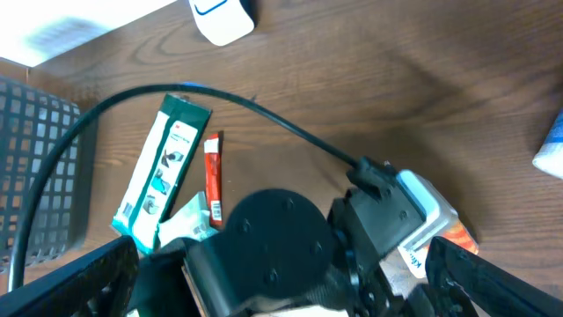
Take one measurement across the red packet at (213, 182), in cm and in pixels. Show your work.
Real size ≈ 15.3 cm
Edges: (211, 136), (215, 225)
Apparent size = sqrt((215 - 211)^2 + (225 - 136)^2) = 89 px
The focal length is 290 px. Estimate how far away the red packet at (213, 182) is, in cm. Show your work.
Distance from the camera = focal length * real size / apparent size = 290 * 15.3 / 89 = 49.9 cm
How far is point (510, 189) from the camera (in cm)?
31.3
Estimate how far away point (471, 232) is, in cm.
32.4
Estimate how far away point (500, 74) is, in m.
0.332
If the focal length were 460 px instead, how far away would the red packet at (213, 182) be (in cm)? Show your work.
Distance from the camera = focal length * real size / apparent size = 460 * 15.3 / 89 = 79.1 cm
